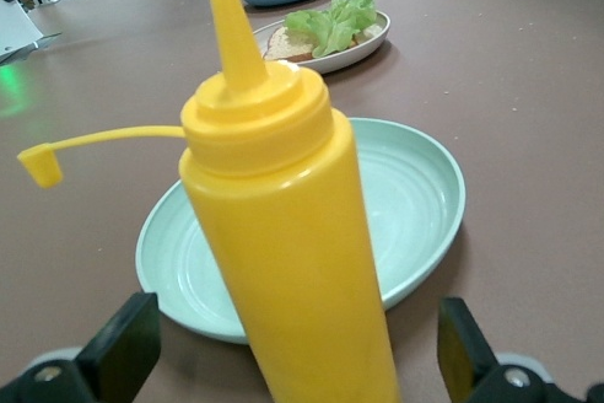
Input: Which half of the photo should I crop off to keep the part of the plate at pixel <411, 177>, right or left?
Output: left
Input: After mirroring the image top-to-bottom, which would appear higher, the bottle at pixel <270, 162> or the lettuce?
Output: the bottle
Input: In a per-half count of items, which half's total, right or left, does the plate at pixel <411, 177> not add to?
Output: left
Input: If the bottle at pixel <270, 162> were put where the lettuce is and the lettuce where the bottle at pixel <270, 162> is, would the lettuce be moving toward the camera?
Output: yes
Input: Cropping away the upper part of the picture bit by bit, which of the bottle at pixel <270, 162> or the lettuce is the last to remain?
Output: the bottle
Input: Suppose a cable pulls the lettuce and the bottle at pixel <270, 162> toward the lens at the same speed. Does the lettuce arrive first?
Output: no
